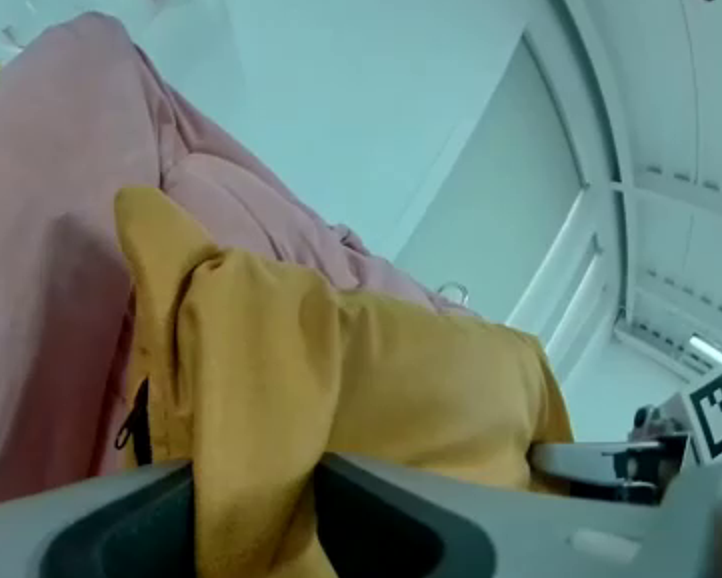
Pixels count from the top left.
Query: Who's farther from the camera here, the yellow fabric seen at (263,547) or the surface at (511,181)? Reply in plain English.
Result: Checking the yellow fabric seen at (263,547) against the surface at (511,181), the farther from the camera turns out to be the surface at (511,181).
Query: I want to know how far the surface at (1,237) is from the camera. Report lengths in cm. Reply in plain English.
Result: Looking through the camera, the surface at (1,237) is about 5.7 centimeters away.
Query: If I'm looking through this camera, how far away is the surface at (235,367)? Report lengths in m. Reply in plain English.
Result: The z-distance from the camera to the surface at (235,367) is 0.091 meters.
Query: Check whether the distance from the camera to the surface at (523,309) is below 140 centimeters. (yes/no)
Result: No.
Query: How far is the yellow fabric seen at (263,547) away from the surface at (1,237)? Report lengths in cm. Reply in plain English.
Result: The estimated distance from the surface at (1,237) to the yellow fabric seen at (263,547) is 14.8 centimeters.
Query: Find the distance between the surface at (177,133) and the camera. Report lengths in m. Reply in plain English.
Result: The distance between the lens and the surface at (177,133) is 0.198 meters.
